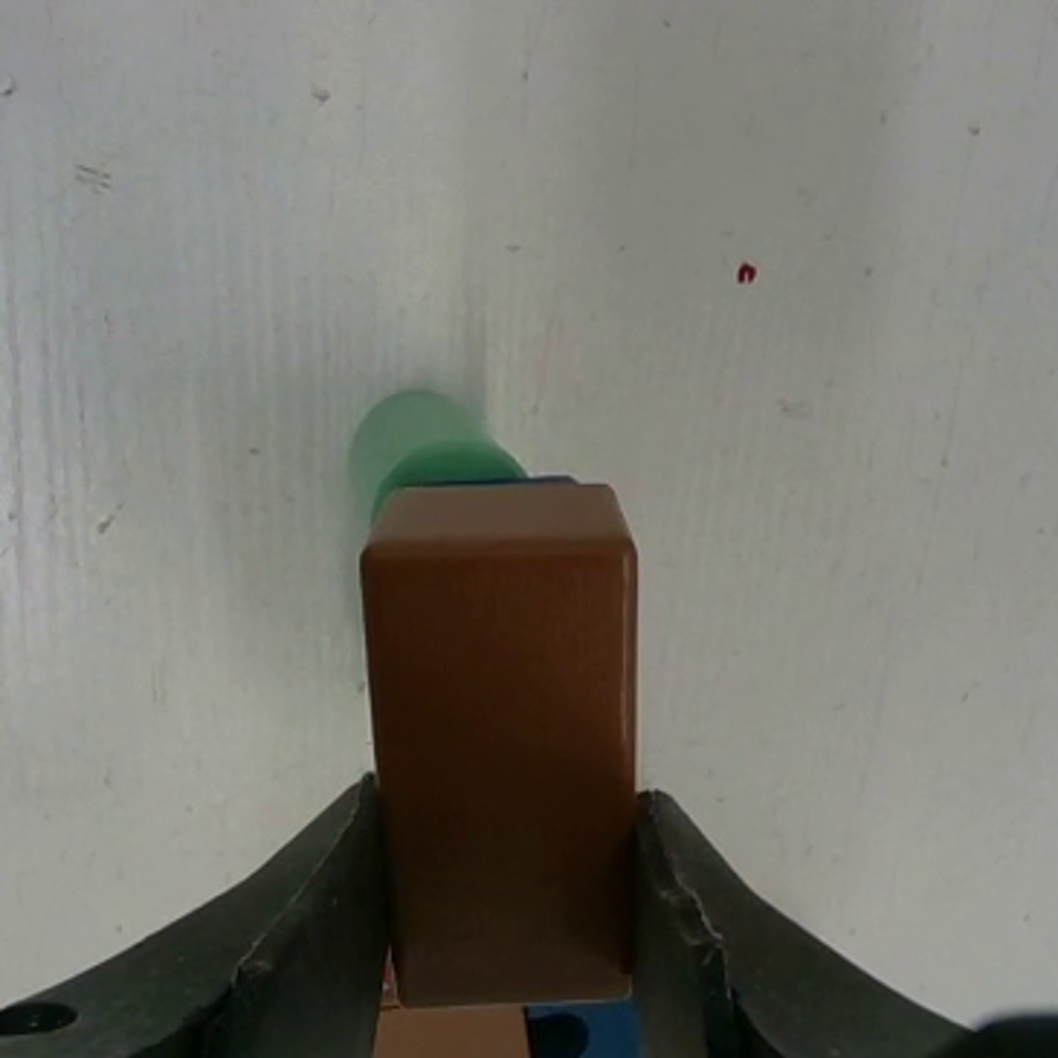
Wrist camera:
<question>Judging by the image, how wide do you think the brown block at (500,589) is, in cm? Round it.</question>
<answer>Roughly 3 cm.</answer>
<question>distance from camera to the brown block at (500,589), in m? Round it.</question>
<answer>0.12 m.</answer>
